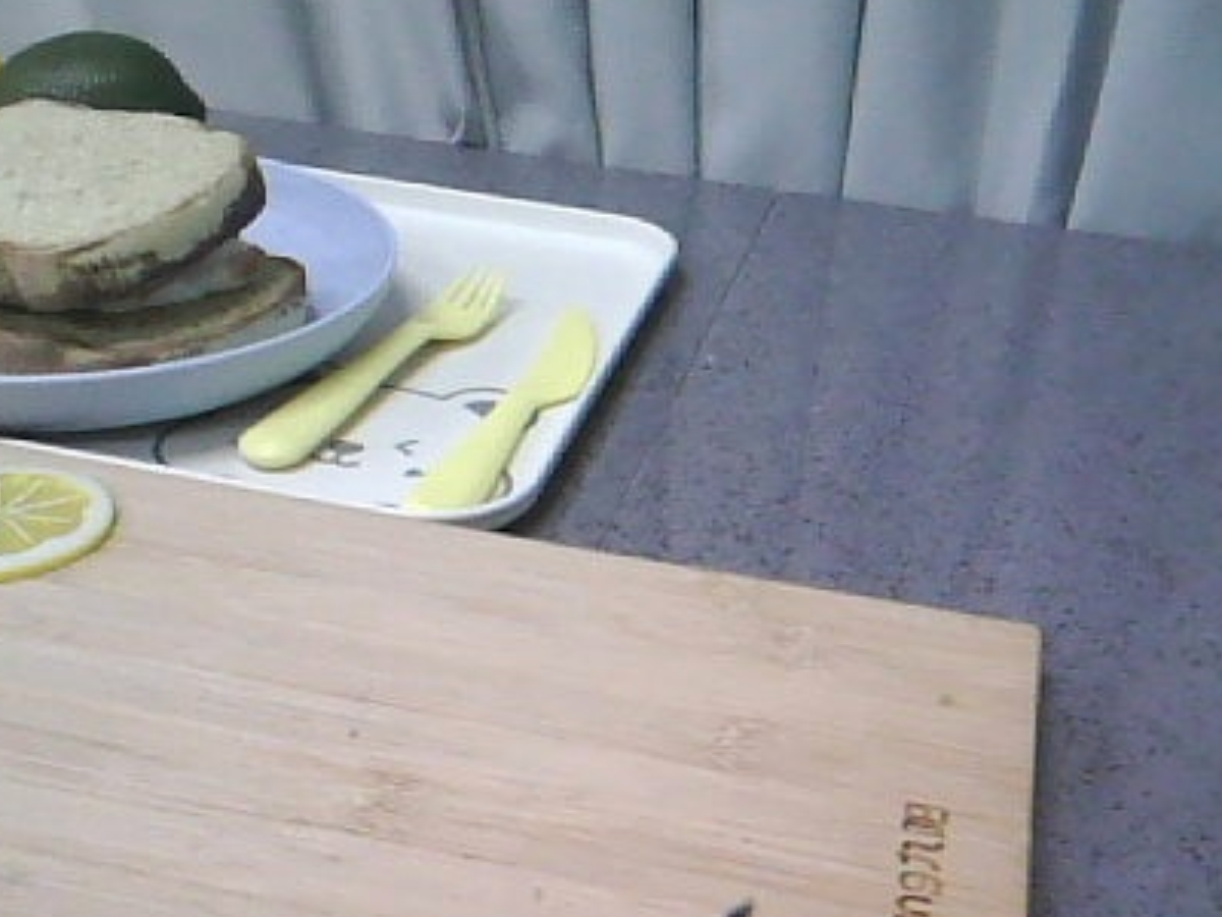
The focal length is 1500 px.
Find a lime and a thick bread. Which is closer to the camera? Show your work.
Lime: at (93, 68), depth ~ 61.0 cm
Thick bread: at (47, 206), depth ~ 48.2 cm
Comparison: 48.2 < 61.0
Closer: thick bread
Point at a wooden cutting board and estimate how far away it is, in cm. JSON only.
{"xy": [187, 894], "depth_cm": 30.9}
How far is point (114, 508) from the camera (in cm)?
42.4
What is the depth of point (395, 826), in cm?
32.9
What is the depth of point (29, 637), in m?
0.38
